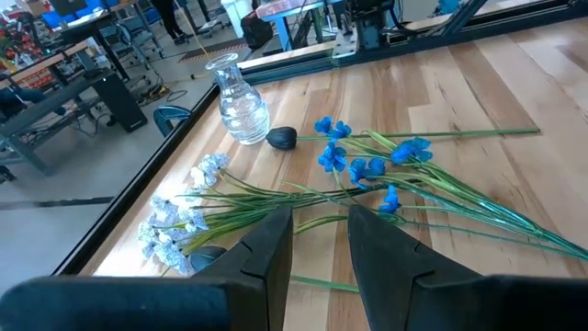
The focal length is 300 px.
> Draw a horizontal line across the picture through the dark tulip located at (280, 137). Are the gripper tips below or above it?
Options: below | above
below
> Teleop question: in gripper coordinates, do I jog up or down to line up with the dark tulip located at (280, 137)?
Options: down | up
down
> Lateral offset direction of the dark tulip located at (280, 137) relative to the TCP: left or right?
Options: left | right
left
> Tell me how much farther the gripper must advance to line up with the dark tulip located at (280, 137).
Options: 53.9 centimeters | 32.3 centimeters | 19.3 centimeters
32.3 centimeters
